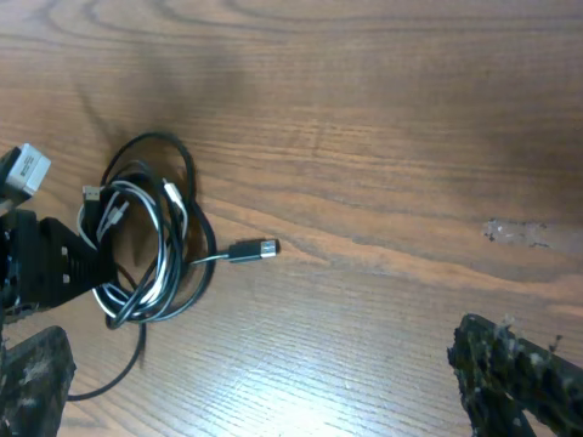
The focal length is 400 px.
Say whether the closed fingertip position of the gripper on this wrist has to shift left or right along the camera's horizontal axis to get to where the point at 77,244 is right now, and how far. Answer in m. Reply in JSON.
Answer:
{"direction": "left", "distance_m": 0.158}

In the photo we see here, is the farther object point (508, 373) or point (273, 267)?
point (273, 267)

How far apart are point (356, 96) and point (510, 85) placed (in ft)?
0.349

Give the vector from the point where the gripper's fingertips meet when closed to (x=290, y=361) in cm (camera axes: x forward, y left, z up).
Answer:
(20.0, -0.9, -7.2)

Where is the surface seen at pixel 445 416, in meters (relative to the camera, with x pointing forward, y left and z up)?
(0.259, -0.096, -0.125)

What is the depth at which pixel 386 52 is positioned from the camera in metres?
0.323

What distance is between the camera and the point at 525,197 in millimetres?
273

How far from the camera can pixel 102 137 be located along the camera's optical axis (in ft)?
1.314

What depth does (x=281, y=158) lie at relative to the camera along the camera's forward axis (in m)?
0.332

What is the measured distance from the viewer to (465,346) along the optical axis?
0.311 feet

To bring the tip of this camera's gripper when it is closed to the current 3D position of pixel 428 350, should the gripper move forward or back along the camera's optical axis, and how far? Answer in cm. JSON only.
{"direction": "forward", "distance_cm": 17.6}

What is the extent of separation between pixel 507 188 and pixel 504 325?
0.293 ft

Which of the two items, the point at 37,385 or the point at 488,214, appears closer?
the point at 37,385

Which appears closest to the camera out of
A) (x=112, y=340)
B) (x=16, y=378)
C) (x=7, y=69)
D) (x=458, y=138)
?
(x=16, y=378)

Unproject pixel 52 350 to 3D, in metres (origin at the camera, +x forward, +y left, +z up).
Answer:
(0.084, 0.054, -0.030)

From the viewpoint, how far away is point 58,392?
0.282 ft

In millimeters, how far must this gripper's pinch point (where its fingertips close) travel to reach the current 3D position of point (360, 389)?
208

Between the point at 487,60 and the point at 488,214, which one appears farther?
the point at 487,60

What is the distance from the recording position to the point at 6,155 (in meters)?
0.270

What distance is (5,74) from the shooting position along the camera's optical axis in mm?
480

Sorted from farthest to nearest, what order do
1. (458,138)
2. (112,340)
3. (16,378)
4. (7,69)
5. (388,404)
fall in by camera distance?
(7,69)
(112,340)
(458,138)
(388,404)
(16,378)

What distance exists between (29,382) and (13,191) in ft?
0.826

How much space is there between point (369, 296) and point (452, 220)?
3.05 inches

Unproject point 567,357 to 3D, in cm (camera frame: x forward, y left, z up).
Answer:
(24.8, -16.1, -8.2)

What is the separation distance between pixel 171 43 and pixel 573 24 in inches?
13.31

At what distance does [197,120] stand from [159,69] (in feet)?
0.271

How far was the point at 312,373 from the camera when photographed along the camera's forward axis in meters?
0.288
